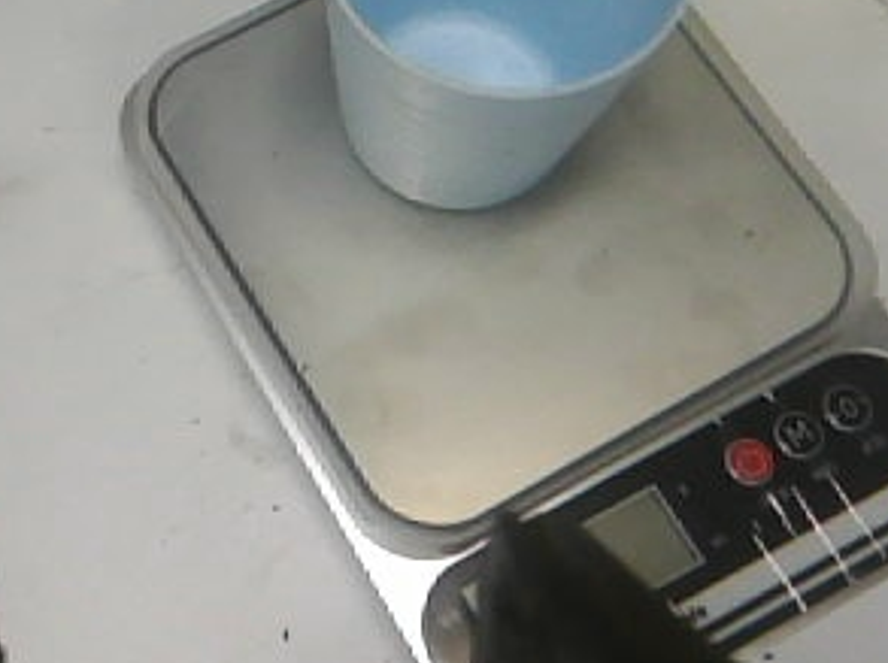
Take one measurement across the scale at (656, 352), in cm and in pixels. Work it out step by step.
Physical size ≈ 14.5 cm
Opposite edges: (295, 447), (803, 158)
Apparent size = √((803 − 295)² + (447 − 158)²) = 584 px
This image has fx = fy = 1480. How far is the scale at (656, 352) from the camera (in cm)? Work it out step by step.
Depth = focal length × physical size / apparent size = 1480 × 14.5 / 584 = 36.7 cm
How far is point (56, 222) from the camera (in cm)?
40.3
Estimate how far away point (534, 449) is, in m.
0.344
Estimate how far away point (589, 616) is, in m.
0.100
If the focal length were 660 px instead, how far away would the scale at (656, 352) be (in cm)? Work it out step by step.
Depth = focal length × physical size / apparent size = 660 × 14.5 / 584 = 16.4 cm
